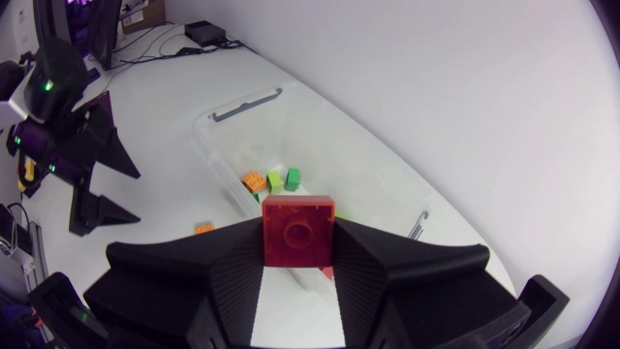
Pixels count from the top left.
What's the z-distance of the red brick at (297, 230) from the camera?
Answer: 9.5 cm
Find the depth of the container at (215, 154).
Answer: 22.5 cm
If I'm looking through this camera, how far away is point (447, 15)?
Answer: 28.7 cm
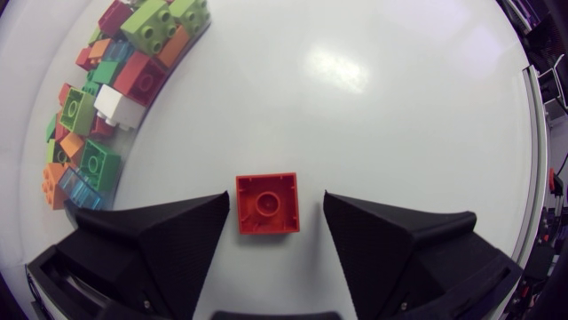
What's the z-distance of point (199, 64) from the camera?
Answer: 14.2 cm
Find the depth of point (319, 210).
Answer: 12.0 cm
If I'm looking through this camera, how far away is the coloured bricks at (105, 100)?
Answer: 10.4 cm
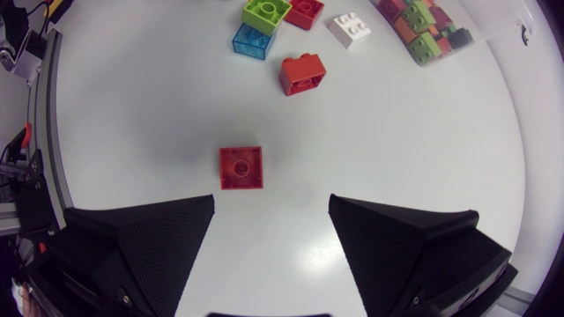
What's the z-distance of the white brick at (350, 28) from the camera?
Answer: 16.5 cm
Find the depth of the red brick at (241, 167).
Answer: 15.4 cm
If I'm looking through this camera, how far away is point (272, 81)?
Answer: 17.7 cm
